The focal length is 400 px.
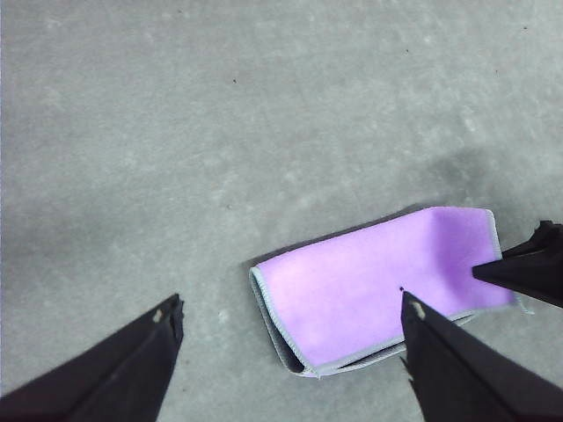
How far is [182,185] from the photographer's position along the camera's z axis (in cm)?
35.7

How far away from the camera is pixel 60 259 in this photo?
0.309 metres

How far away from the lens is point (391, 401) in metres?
0.359

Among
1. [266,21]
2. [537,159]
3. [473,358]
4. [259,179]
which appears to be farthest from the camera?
[537,159]

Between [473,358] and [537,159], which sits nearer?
[473,358]

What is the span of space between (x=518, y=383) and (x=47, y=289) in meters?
0.320

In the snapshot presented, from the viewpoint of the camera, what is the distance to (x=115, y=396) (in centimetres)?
8.2

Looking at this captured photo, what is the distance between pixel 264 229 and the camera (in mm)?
369

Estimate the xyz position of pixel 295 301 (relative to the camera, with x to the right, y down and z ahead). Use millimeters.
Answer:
(2, 77, 335)

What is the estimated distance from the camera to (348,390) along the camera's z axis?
1.148 ft

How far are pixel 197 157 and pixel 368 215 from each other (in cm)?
17.8

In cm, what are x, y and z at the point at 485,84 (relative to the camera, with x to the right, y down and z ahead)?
(25.1, -16.4, 52.5)

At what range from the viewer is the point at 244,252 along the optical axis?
0.356 m

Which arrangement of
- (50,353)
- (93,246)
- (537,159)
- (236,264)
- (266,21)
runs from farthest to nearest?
(537,159) > (266,21) > (236,264) > (93,246) > (50,353)

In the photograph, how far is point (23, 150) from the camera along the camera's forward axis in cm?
32.4

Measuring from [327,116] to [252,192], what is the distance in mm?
126

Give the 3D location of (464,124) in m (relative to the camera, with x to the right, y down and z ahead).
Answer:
(0.211, -0.105, 0.492)

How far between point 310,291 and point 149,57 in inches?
10.51

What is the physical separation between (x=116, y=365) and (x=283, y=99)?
0.367 meters

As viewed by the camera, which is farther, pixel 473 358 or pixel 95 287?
pixel 95 287

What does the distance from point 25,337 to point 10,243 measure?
0.071 m

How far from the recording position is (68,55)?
35.8 centimetres

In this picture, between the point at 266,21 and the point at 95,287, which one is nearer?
the point at 95,287
